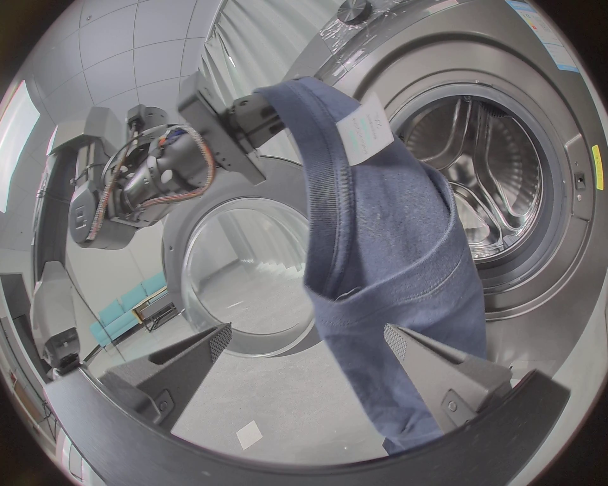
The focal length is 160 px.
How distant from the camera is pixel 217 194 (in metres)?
0.28

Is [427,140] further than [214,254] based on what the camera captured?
Yes

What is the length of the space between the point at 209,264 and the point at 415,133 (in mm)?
645

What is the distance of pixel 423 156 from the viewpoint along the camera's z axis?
0.39 m

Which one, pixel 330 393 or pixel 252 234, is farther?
pixel 330 393

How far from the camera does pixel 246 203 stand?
0.946 ft

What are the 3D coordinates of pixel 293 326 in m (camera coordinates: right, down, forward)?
(-0.026, 0.187, 0.345)

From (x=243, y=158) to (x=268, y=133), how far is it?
29 millimetres

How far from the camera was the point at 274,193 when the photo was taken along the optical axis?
28.7 centimetres

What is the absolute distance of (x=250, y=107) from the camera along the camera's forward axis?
9.6 centimetres

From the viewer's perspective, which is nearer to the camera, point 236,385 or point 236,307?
point 236,307

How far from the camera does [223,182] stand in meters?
0.27

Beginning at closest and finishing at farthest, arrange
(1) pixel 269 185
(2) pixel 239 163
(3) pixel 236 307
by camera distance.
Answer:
(2) pixel 239 163 → (1) pixel 269 185 → (3) pixel 236 307

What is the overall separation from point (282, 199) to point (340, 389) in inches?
22.76

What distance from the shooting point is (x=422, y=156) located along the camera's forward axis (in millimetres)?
395

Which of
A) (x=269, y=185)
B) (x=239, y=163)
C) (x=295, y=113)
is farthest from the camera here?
(x=269, y=185)

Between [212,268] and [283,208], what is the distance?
18.6 cm

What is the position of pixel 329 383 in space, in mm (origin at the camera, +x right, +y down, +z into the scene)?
(85, 474, 444)

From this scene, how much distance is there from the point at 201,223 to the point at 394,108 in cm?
37.9

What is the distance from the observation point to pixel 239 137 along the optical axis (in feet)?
0.36

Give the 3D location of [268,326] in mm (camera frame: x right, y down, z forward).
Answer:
(-81, 189, 344)

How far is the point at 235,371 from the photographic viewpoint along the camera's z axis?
63.5cm

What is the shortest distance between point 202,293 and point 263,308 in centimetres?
13.7
